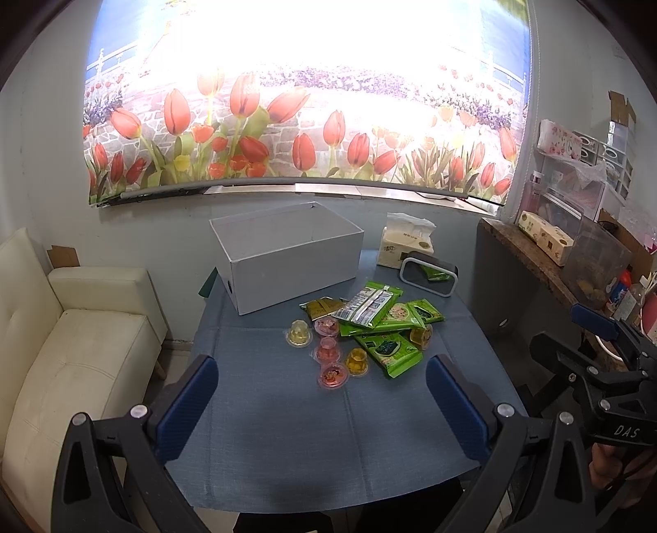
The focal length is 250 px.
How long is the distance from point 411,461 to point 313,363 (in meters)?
0.217

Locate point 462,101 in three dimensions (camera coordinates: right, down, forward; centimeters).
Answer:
(40.4, -53.5, 51.2)

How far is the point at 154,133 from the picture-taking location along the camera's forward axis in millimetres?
489

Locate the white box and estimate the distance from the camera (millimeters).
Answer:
(288,258), 450 millimeters

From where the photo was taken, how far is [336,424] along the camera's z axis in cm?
30.9

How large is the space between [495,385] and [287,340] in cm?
39.5

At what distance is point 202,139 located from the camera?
0.528m

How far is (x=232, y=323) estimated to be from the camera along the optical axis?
17.47 inches

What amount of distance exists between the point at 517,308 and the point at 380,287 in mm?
1194

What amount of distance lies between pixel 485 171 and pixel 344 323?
714 millimetres

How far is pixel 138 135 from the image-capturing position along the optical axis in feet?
1.563

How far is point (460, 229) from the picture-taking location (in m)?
0.806

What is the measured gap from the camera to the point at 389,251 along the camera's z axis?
614mm

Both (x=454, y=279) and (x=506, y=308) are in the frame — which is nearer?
(x=454, y=279)

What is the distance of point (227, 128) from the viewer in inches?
20.69

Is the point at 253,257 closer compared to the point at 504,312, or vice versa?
the point at 253,257

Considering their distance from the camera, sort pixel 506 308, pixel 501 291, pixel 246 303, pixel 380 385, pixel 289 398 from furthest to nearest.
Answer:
pixel 506 308
pixel 501 291
pixel 246 303
pixel 380 385
pixel 289 398

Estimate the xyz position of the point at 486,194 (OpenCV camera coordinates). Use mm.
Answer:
(565, -310, 708)
